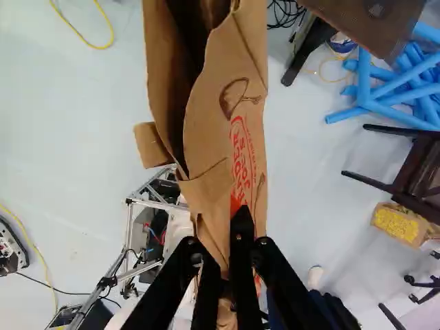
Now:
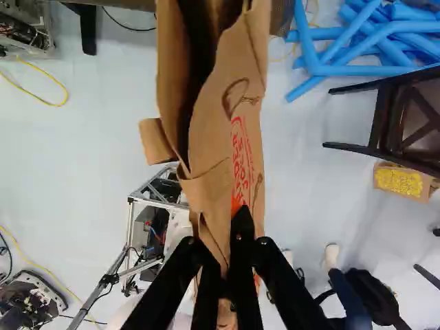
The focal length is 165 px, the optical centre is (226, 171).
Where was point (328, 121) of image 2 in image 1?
[353, 152]
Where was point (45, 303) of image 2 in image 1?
[6, 255]
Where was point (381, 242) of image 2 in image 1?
[359, 275]
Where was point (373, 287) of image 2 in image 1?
[343, 315]
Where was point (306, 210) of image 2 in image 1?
[306, 228]
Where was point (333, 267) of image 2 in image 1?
[313, 287]
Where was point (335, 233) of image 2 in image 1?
[324, 257]
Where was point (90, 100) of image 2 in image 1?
[135, 54]
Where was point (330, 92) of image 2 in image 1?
[364, 126]
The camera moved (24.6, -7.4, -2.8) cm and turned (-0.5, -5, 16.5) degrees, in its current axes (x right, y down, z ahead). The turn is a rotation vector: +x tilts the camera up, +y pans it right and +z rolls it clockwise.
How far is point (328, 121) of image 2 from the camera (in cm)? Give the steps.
Match in image 1: (353, 152)
Lens distortion: small
With the camera's turn undone = (353, 152) rotated by (0.5, 5, -16.5) degrees = (366, 109)
Shift in x = 366 - 328 = 38 px
Pixels from centre = 366 - 226 = 140 px
Depth = (focal length · move right - pixels from centre · move ahead) / shift = (165 · 24.6 - 140 · (-2.8)) / 38 = (4059 - (-392)) / 38 = 4451 / 38 = 117.1 cm
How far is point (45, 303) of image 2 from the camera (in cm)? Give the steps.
Match in image 1: (6, 255)
Lens distortion: too large to triangulate
Depth ≈ 142.9 cm
